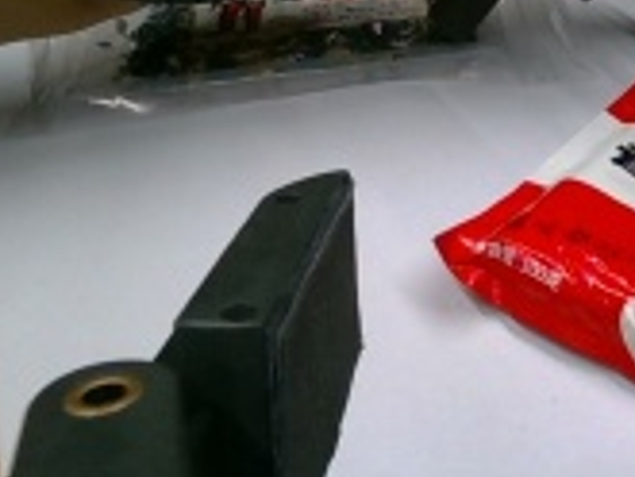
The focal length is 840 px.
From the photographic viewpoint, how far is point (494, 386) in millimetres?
263

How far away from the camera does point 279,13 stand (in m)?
0.44

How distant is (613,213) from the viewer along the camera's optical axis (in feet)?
0.93

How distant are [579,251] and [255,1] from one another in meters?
0.25

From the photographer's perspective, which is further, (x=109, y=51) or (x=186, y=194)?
(x=109, y=51)

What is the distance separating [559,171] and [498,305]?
2.98 inches

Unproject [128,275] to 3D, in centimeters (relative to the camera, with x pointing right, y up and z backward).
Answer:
(-6.7, -1.3, -33.1)

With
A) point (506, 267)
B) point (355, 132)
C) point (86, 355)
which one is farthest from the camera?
point (355, 132)

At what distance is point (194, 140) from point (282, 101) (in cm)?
4.5

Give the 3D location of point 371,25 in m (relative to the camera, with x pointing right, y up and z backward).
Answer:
(0.028, 0.108, -0.418)

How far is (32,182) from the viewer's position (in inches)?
15.19

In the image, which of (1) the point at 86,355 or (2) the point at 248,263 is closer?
(2) the point at 248,263

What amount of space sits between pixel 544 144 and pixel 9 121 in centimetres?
25.0

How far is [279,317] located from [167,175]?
0.31 meters

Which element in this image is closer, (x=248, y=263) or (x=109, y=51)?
(x=248, y=263)

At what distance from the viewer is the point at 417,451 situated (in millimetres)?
252

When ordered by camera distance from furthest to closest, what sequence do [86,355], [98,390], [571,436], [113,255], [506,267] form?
[113,255], [86,355], [506,267], [571,436], [98,390]

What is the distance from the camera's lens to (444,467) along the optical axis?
24.6 cm

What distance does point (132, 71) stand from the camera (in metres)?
0.42

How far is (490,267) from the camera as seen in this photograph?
0.28 metres

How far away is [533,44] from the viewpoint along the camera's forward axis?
1.298 ft

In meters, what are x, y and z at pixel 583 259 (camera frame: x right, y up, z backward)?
(0.086, -0.007, -0.263)

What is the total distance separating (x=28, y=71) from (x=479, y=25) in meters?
0.23
